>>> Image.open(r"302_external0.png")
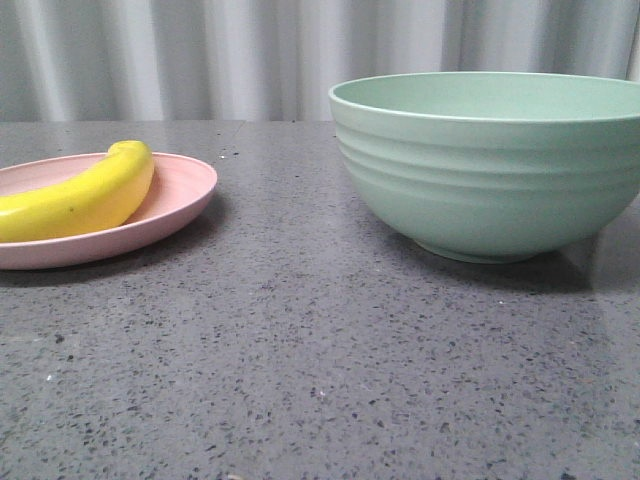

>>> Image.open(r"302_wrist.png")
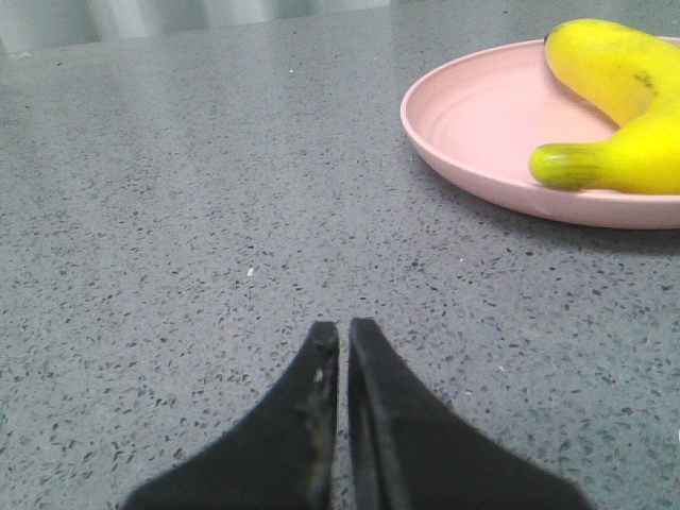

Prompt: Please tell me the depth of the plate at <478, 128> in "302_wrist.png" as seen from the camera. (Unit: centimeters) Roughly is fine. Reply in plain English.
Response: Approximately 30 centimeters.

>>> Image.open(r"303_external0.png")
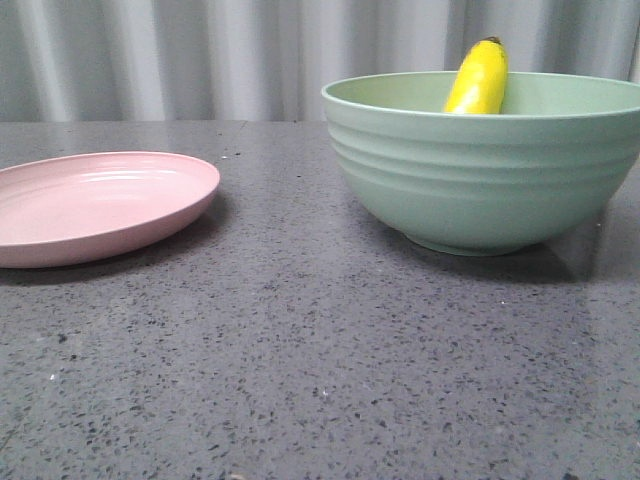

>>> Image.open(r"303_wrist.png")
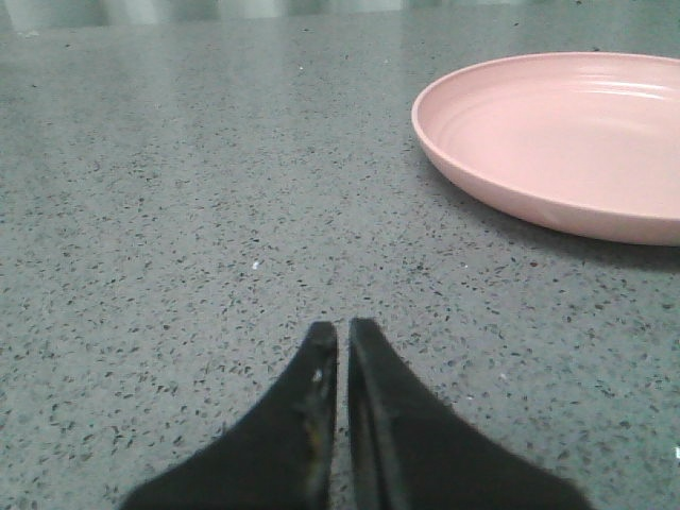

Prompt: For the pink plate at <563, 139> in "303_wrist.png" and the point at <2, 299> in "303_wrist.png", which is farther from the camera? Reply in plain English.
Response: That would be the pink plate at <563, 139> in "303_wrist.png".

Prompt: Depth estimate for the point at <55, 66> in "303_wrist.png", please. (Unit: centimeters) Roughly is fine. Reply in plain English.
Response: The camera is 50 centimeters from the point at <55, 66> in "303_wrist.png".

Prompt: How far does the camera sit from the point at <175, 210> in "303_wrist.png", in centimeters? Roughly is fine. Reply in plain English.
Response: About 26 centimeters from the camera.

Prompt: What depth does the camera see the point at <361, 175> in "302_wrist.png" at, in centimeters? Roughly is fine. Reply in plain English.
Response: Close to 28 centimeters.

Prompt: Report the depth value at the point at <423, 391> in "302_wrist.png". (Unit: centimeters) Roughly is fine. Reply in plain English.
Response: The camera is 8 centimeters from the point at <423, 391> in "302_wrist.png".

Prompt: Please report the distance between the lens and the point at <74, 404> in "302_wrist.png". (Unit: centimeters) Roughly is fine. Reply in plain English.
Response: It's about 17 centimeters away.

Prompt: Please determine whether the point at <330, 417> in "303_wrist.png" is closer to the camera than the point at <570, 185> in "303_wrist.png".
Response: Yes.

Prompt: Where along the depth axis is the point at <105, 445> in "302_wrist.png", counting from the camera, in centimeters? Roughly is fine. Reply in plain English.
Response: It's roughly 16 centimeters from the lens.

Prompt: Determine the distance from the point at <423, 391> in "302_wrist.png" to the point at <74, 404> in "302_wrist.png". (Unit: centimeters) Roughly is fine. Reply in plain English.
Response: That's roughly 14 centimeters.

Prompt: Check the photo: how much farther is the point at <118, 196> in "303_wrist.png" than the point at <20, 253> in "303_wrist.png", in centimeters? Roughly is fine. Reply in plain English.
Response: 4 centimeters behind.

